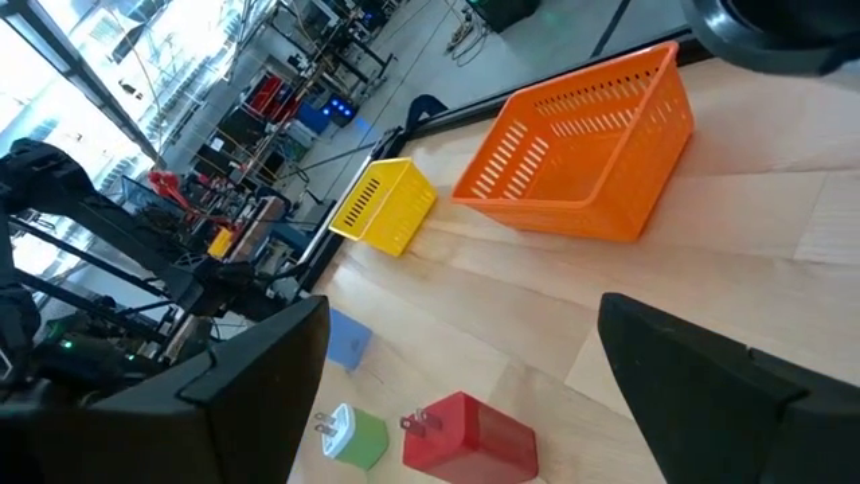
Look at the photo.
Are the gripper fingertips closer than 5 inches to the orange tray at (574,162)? No
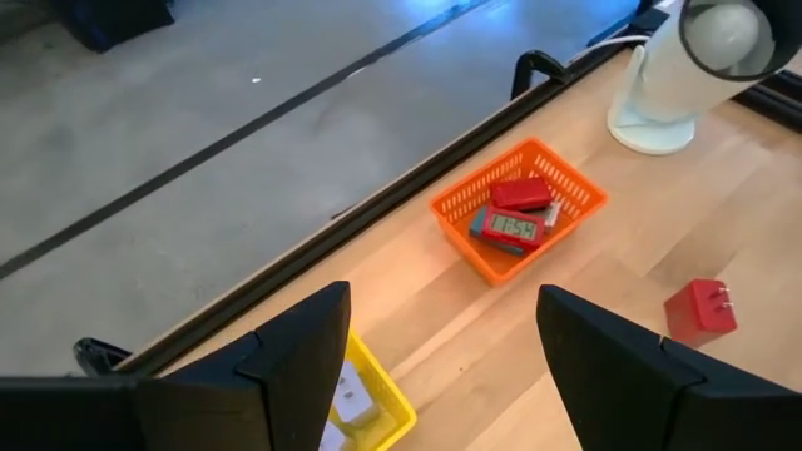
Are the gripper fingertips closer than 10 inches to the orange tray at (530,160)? No
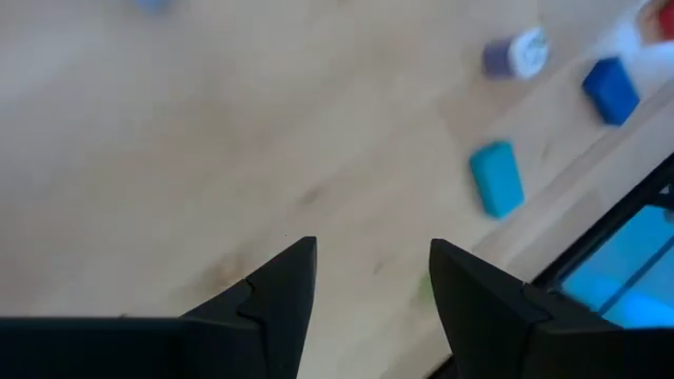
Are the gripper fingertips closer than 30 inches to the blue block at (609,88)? Yes
